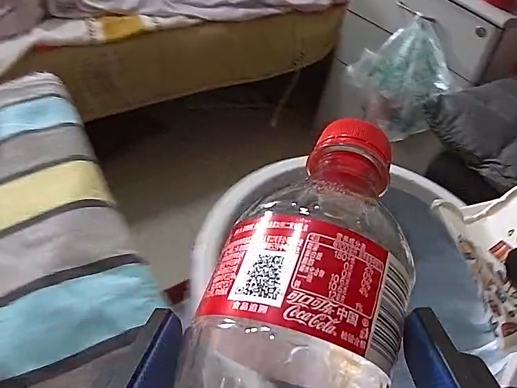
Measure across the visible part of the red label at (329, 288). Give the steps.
Real span ≈ 5.3 cm
Edges: (220, 257), (405, 310)
Span in the image = √((405 - 220)² + (310 - 257)²) = 192 px
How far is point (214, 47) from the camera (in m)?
0.833
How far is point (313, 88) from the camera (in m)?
1.180
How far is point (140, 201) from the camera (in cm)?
92.4
